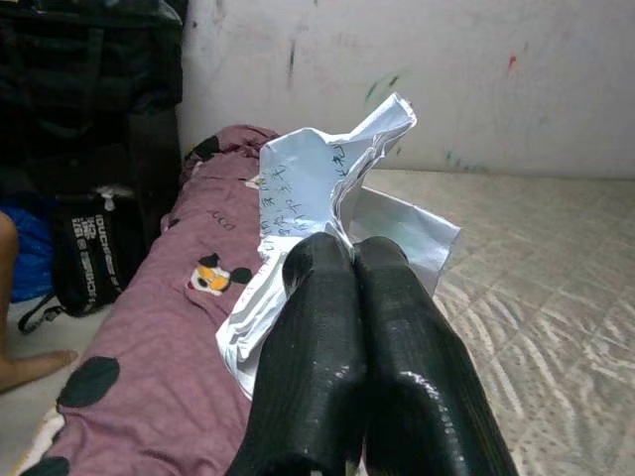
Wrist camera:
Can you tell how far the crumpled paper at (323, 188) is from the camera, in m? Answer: About 0.125 metres from the camera.
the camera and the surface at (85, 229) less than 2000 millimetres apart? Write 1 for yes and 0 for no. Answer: 1
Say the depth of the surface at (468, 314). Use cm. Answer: Roughly 73.0 centimetres.
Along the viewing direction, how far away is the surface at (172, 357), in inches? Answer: 22.6 inches or so.
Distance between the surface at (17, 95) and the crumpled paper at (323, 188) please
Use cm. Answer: That's roughly 110.6 centimetres.
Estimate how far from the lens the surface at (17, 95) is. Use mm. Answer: It's about 930 millimetres away.
